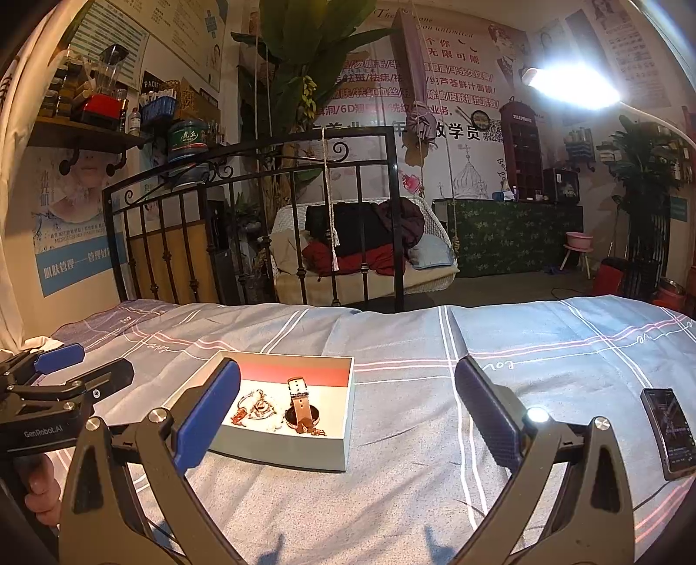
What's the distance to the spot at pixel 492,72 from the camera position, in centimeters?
210.3
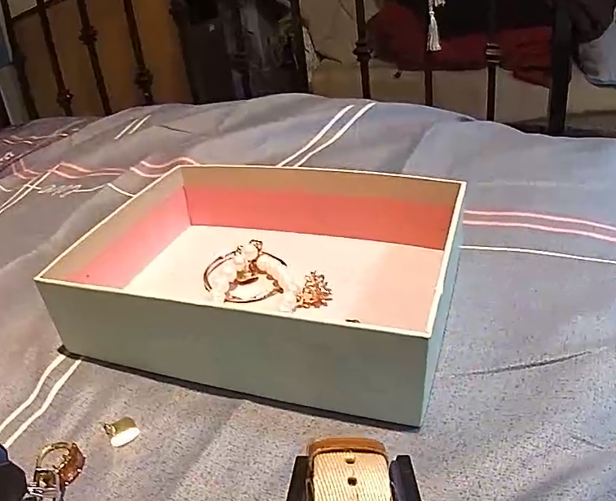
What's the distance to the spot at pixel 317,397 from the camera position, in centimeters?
20.1
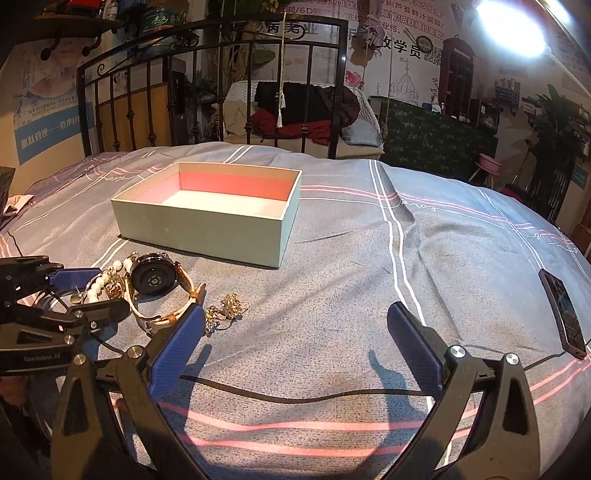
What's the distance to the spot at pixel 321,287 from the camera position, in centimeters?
17.6
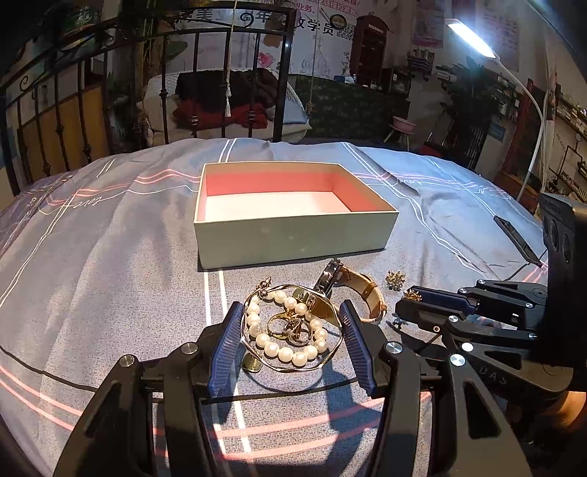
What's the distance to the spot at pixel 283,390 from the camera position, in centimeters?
11.5
